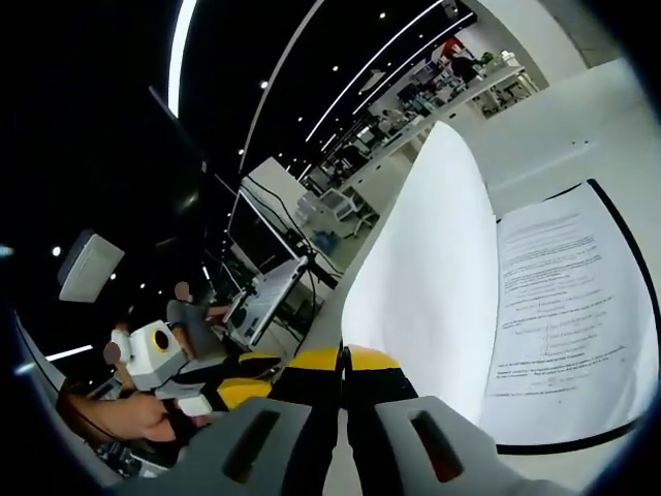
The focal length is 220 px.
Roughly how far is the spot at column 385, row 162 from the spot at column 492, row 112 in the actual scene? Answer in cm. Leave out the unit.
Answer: 284
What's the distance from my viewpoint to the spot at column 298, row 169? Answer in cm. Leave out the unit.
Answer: 522
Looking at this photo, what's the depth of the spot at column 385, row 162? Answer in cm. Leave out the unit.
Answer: 243
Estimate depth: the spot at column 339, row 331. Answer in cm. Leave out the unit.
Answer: 44
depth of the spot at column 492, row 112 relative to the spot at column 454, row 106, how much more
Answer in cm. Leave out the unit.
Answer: 114
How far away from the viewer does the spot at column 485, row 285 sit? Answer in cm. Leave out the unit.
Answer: 20
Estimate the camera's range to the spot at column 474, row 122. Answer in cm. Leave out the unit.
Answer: 157
